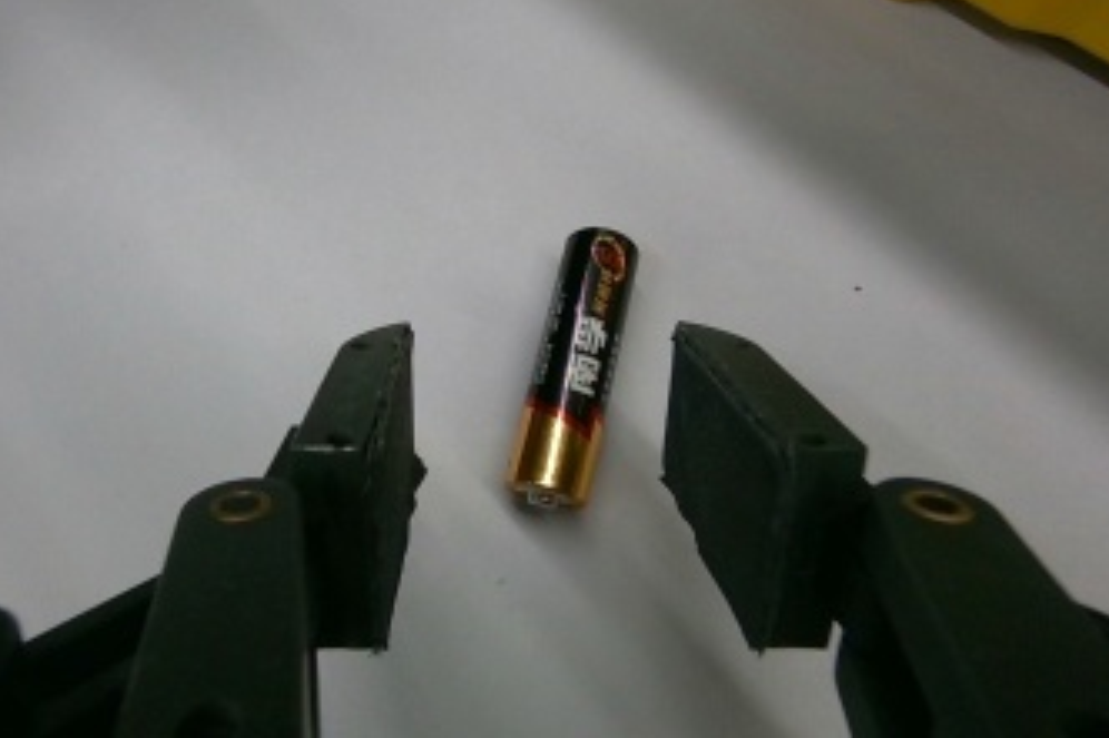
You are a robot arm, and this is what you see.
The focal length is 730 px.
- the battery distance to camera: 12.2 centimeters
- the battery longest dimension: 5.0 centimeters
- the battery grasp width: 1.3 centimeters
